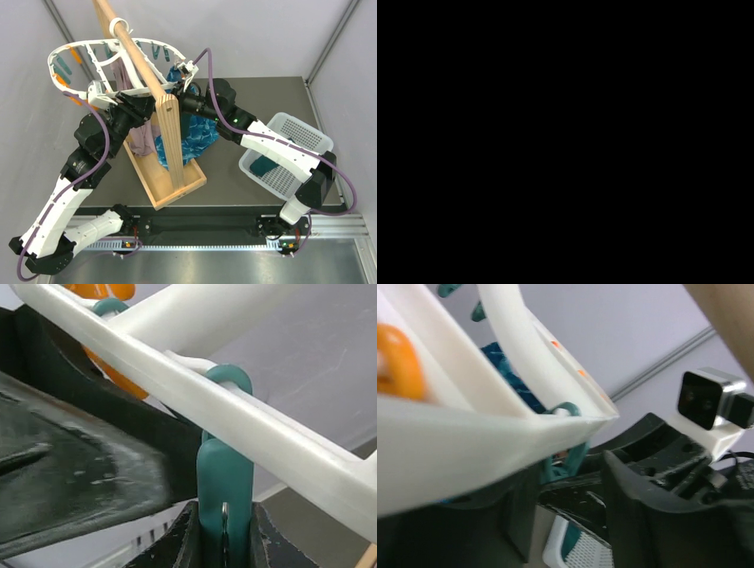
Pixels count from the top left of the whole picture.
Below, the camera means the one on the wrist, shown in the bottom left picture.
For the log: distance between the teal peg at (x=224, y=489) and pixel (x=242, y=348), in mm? 534 mm.
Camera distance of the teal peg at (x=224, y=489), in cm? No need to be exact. 12 cm.
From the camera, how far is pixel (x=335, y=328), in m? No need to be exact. 0.63 m.
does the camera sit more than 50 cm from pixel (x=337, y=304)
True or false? True.
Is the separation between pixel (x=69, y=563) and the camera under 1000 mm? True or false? True.
